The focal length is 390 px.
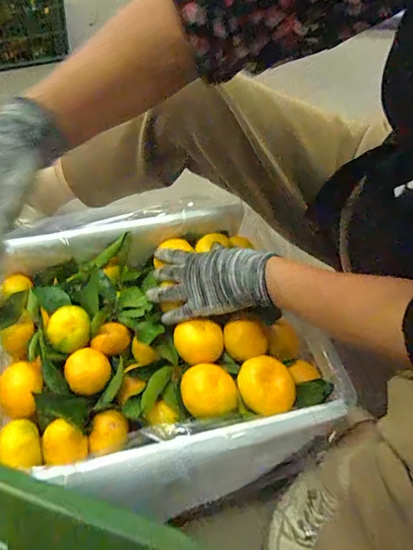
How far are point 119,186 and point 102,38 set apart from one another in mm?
399

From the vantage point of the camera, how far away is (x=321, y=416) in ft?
1.546

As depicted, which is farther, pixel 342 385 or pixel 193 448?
pixel 342 385

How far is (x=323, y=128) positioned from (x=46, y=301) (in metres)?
0.435

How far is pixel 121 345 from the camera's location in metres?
0.530

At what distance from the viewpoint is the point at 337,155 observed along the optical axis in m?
0.500

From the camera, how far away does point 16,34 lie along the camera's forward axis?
0.924 m

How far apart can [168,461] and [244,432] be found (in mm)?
84

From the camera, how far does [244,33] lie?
282 millimetres

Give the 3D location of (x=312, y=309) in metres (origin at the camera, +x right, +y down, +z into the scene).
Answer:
(0.099, 0.029, 0.418)

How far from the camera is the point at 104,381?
0.492 metres

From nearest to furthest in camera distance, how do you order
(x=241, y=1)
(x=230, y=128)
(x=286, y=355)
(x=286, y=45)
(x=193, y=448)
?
(x=241, y=1) < (x=286, y=45) < (x=193, y=448) < (x=230, y=128) < (x=286, y=355)

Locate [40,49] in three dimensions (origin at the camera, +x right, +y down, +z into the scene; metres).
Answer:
(-0.488, -0.666, 0.992)

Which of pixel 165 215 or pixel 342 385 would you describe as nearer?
pixel 342 385

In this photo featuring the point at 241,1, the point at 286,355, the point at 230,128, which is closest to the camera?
the point at 241,1

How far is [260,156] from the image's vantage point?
1.635ft

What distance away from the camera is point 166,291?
50.8 cm

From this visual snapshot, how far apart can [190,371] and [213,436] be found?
76 millimetres

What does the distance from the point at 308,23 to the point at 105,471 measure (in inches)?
16.90

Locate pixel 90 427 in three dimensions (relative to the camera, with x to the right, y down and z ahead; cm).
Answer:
(-14.0, 17.4, 46.7)

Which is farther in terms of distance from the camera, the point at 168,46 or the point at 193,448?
the point at 193,448

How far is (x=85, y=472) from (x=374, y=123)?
502 mm

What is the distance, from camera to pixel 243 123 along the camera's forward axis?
1.582ft
